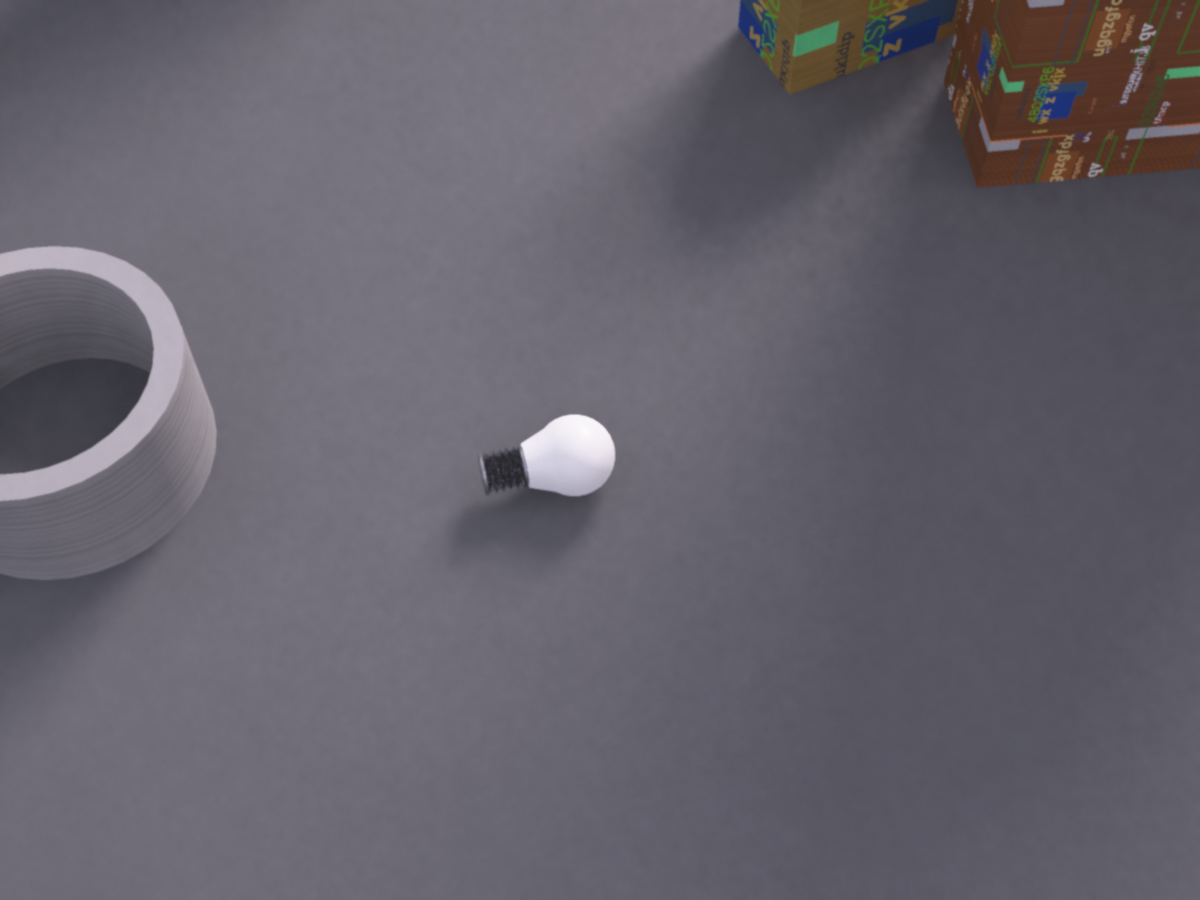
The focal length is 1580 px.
What's the distance to the bulb near (554, 459) from the camera position?
48.9 cm.

What's the camera depth reading for point (1097, 88)?
53.9 cm.

How far is point (58, 709) from where the picture was taken?
46.8 cm.

Point (903, 0) farther than point (172, 525) by?
8.7 cm.

